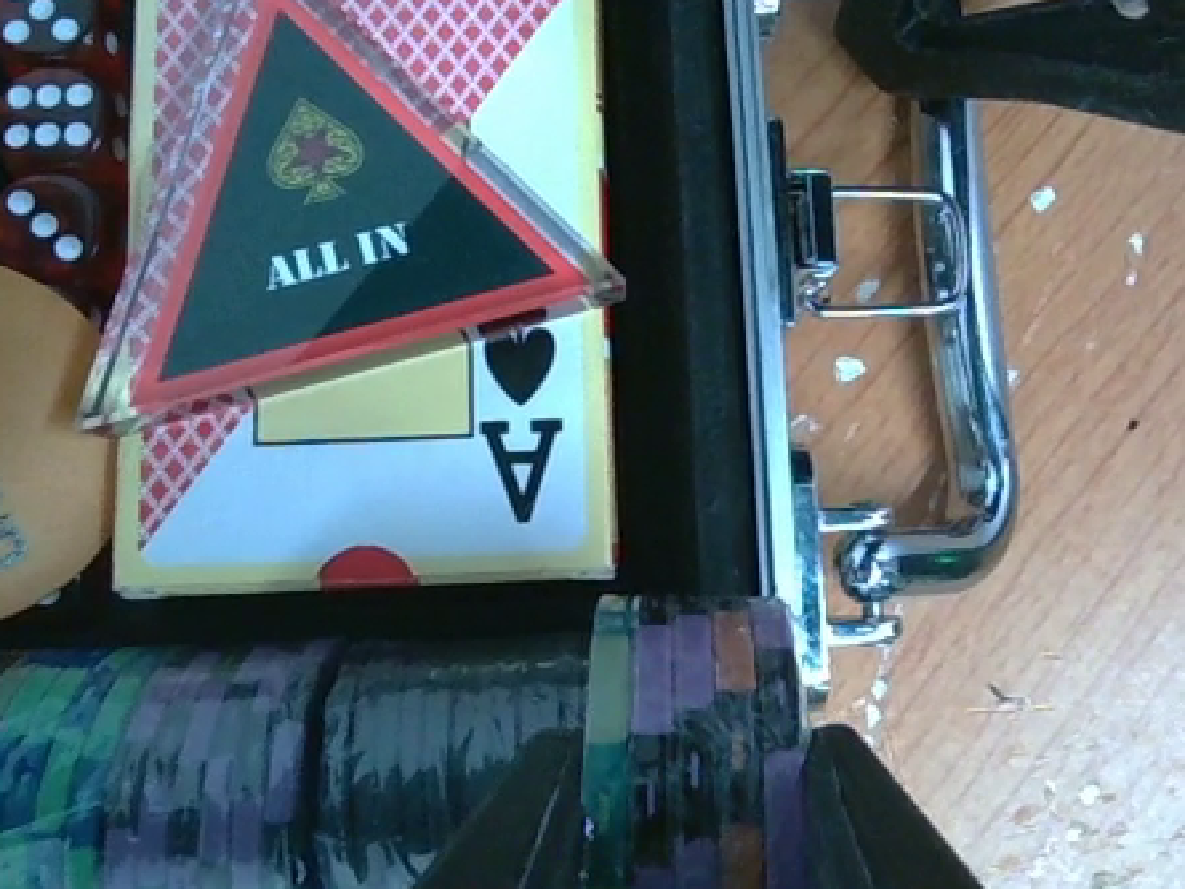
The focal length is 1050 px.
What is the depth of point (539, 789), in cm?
7.6
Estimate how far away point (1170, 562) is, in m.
0.169
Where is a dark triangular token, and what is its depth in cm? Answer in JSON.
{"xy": [344, 240], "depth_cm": 13.6}
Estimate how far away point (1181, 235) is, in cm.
17.7
